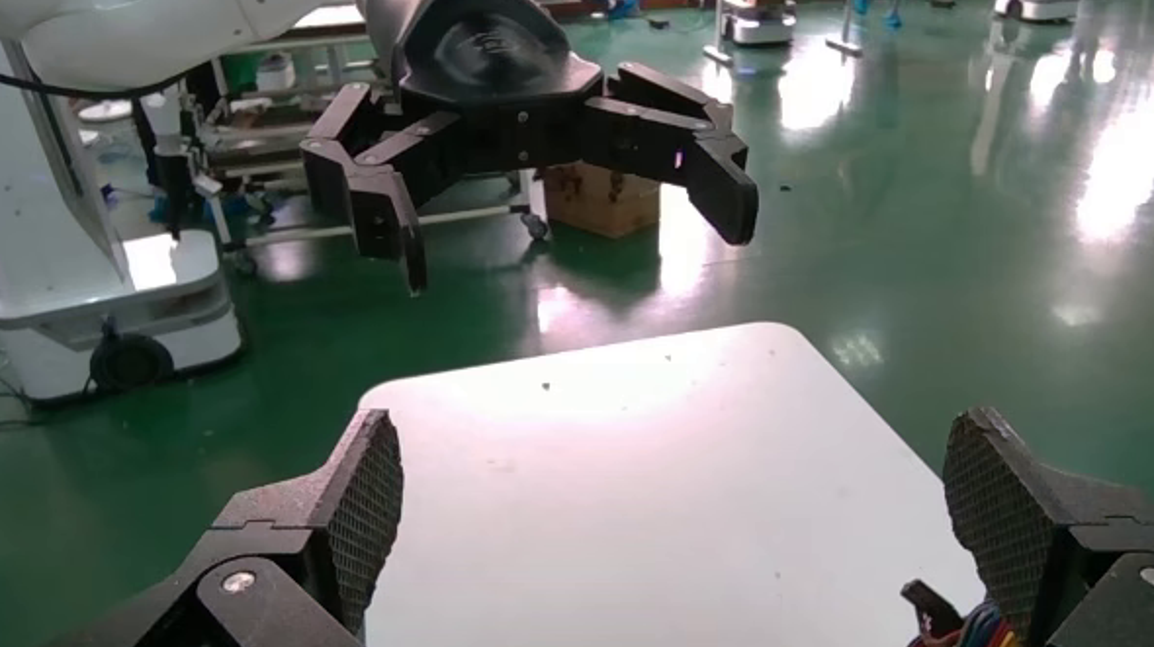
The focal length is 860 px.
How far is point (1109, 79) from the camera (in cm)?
430.4
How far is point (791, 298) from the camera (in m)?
2.511
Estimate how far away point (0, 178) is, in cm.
177.5
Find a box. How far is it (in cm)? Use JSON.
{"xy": [599, 202], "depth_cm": 286.5}
